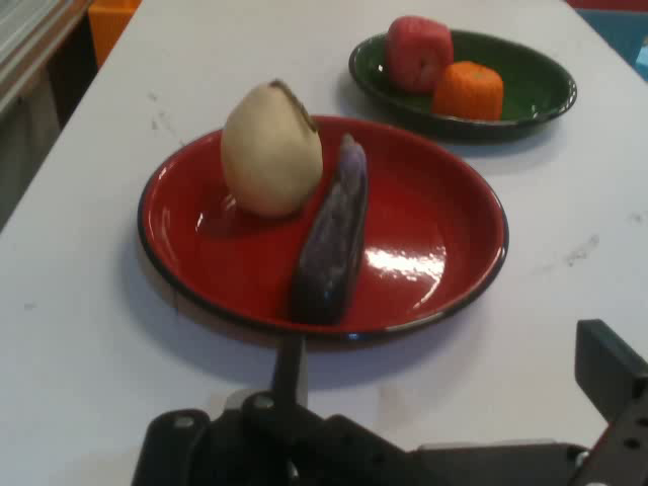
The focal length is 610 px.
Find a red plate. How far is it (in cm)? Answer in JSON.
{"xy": [435, 230], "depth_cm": 44.6}
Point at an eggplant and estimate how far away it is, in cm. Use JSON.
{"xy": [325, 275], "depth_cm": 35.2}
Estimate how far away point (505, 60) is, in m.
0.67
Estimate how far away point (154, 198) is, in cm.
40.4
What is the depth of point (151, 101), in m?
0.58
